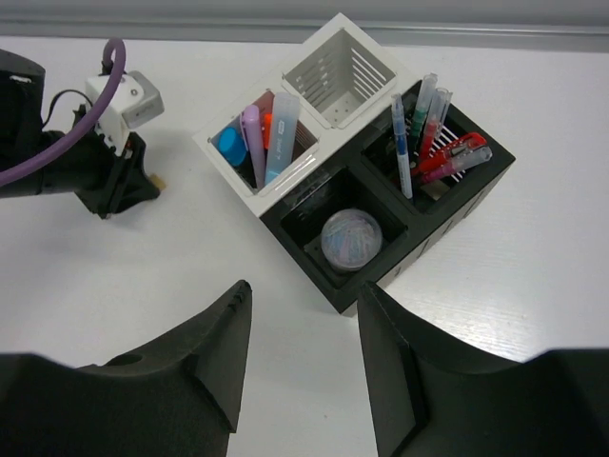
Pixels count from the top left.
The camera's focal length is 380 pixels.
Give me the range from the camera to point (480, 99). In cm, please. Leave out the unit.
44.8

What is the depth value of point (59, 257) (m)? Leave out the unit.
0.495

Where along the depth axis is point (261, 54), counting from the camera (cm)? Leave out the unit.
51.8

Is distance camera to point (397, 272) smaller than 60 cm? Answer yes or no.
yes

